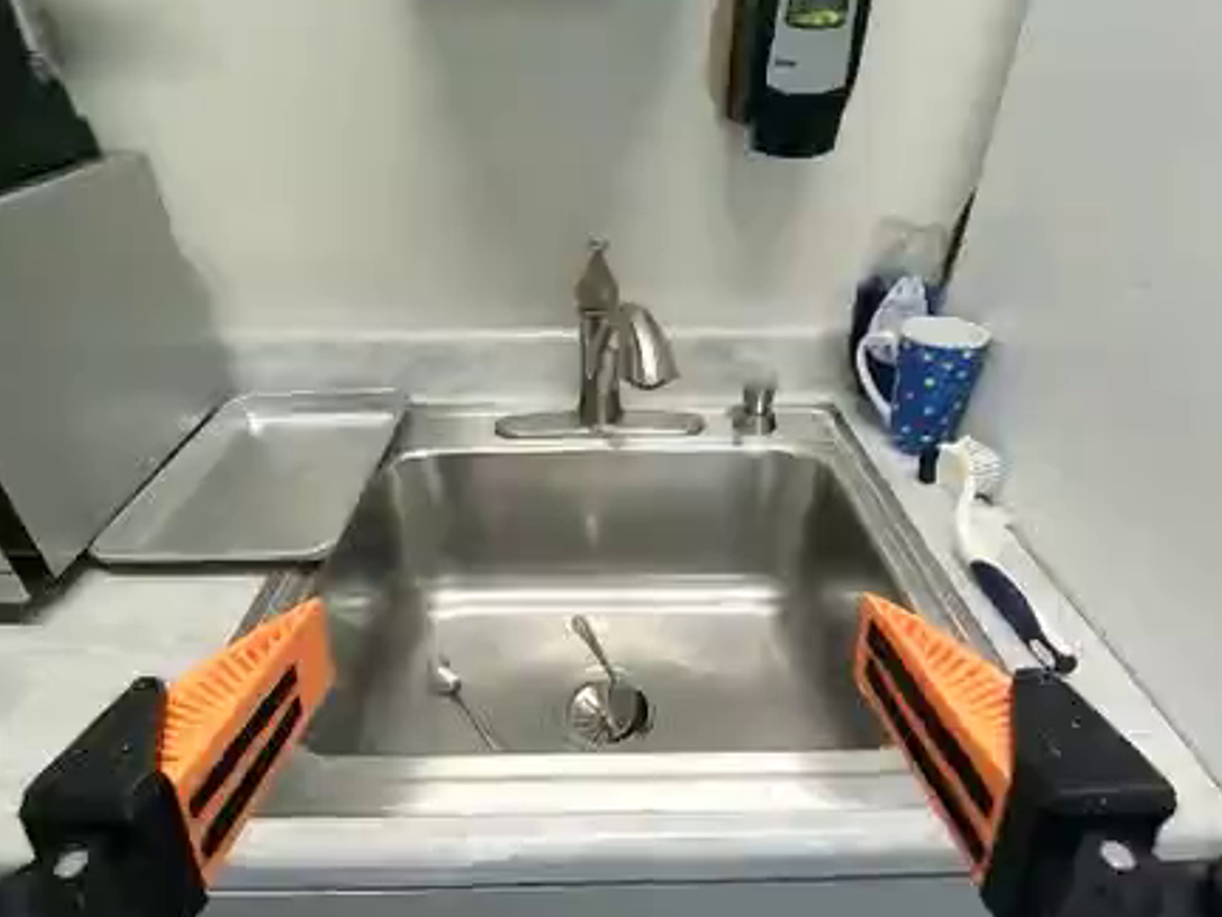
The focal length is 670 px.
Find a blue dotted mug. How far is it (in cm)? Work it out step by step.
Pixel: (943, 349)
Endpoints: (907, 320), (958, 428)
Apparent size = sqrt((958 - 907)^2 + (428 - 320)^2) = 119 px
Physical size ≈ 12.3 cm
Depth = focal length * physical size / apparent size = 670 * 12.3 / 119 = 69.3 cm
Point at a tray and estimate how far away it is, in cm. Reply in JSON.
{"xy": [264, 488], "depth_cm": 70.1}
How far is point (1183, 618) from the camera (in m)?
0.45
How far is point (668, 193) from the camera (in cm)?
75.3
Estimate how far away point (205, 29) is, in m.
0.66
